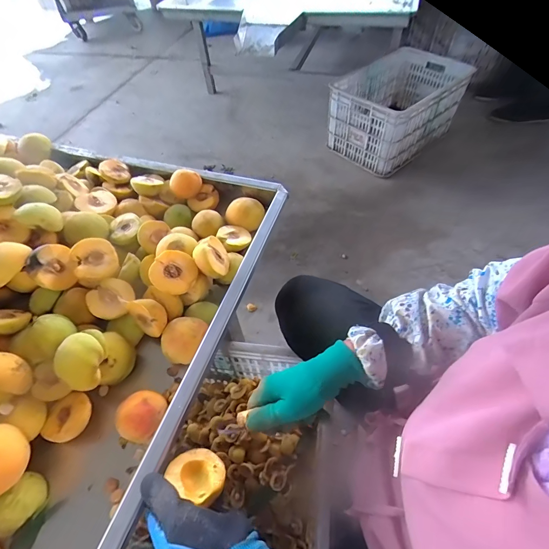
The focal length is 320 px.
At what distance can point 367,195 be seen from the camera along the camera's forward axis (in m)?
1.267

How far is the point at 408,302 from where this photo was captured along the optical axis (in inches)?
15.02

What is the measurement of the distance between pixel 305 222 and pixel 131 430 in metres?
0.891

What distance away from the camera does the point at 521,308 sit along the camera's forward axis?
274 millimetres

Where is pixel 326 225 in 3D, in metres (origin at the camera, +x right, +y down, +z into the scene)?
(0.187, -0.177, 1.155)

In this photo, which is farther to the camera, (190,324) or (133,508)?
(190,324)

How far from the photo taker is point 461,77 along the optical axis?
1198 millimetres

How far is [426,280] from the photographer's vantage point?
1041 millimetres

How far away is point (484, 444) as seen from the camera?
0.227 metres

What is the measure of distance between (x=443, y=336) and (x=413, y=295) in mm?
56

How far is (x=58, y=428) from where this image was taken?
15.48 inches

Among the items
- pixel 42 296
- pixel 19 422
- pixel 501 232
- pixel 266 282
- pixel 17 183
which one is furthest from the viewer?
pixel 501 232

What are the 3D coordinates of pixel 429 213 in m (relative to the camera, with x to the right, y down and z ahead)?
(0.564, -0.223, 1.159)

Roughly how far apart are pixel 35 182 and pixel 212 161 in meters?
0.978

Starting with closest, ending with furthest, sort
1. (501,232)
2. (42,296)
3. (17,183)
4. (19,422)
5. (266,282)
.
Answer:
1. (19,422)
2. (42,296)
3. (17,183)
4. (266,282)
5. (501,232)

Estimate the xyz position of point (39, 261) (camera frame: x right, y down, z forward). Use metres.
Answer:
(-0.327, -0.018, 0.443)

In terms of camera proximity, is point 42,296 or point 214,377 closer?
point 42,296

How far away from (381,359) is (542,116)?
1548 mm

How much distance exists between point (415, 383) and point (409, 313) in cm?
8.5

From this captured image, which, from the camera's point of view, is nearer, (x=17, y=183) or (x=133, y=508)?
(x=133, y=508)

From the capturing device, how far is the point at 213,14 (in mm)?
1458

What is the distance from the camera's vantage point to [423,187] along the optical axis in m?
1.206

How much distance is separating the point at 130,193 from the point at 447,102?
4.082 ft
